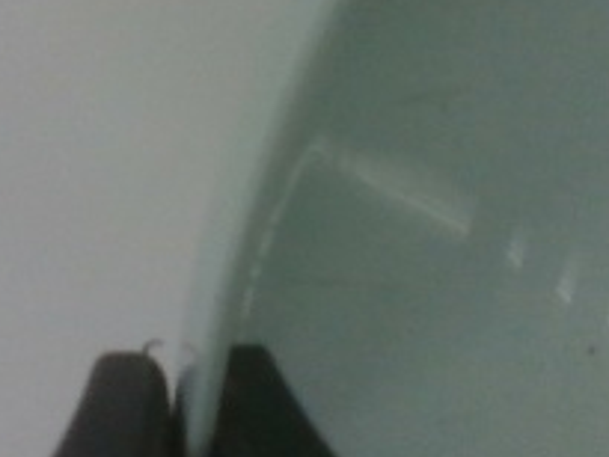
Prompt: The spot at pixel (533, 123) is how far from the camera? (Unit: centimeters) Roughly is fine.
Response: ~13 centimeters

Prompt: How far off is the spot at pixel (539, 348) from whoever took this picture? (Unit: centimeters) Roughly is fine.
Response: ~14 centimeters

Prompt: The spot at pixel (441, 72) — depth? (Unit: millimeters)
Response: ~128 millimeters

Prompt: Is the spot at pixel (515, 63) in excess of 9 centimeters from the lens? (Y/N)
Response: Y

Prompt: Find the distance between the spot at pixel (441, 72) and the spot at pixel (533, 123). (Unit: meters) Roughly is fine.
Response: ~0.01 meters

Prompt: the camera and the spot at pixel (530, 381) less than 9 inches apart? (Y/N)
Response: Y

